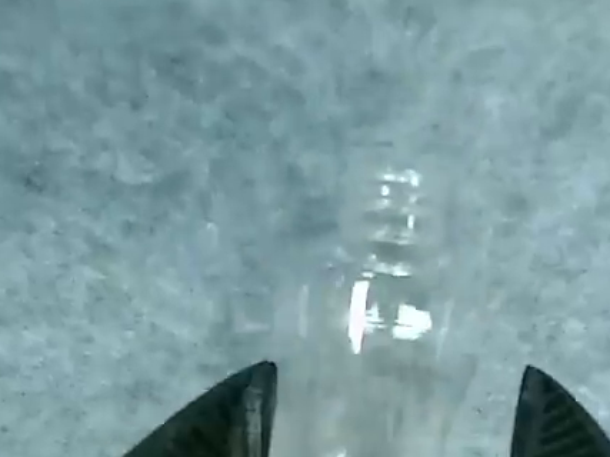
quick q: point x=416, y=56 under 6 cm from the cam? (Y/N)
N
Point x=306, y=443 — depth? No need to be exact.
Approx. 15 cm
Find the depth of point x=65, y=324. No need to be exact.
Approx. 15 cm
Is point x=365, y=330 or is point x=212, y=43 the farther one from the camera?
Point x=365, y=330
